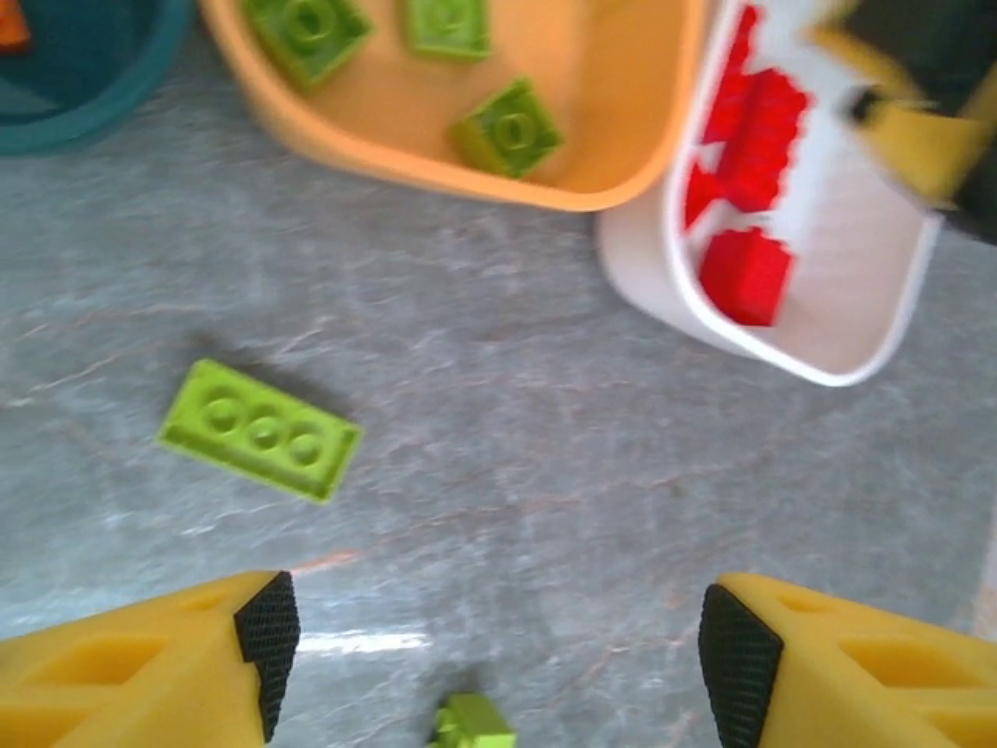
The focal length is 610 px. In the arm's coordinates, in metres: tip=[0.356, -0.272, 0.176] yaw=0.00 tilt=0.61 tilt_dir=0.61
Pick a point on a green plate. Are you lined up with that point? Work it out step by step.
Green plate: at (259, 429)
Where the gripper would land if lowered straight down: (297, 430)
Error right in the picture ≈ -0.013 m
Error up in the picture ≈ 0.002 m
Picture right, in the arm's axes = (cos(yaw), sin(yaw)) = (cos(0.00), sin(0.00)) = (1.000, 0.000)
Picture up, in the arm's axes = (-sin(yaw), cos(yaw)) = (0.000, 1.000)
Move = error right × picture right + error up × picture up = -0.013 × (1.000, 0.000) + 0.002 × (0.000, 1.000) = (-0.013, 0.002) m
Goal = tip + move = (0.356, -0.272) + (-0.013, 0.002) = (0.343, -0.270) m
Length of the move = √((-0.013)² + 0.002²) = 0.013 m
Lined up (within 0.02 m)? 0.013 < 0.02, so yes
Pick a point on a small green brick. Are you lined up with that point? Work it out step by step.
Small green brick: at (472, 720)
Where the gripper would land if lowered straight down: (297, 430)
Error right in the picture ≈ 0.064 m
Error up in the picture ≈ -0.134 m
Picture right, in the arm's axes = (cos(yaw), sin(yaw)) = (cos(0.00), sin(0.00)) = (1.000, 0.000)
Picture up, in the arm's axes = (-sin(yaw), cos(yaw)) = (0.000, 1.000)
Move = error right × picture right + error up × picture up = 0.064 × (1.000, 0.000) + (-0.134) × (0.000, 1.000) = (0.064, -0.134) m
Goal = tip + move = (0.356, -0.272) + (0.064, -0.134) = (0.420, -0.406) m
Length of the move = √(0.064² + (-0.134)²) = 0.148 m
Lined up (within 0.02 m)? 0.148 ≥ 0.02, so no
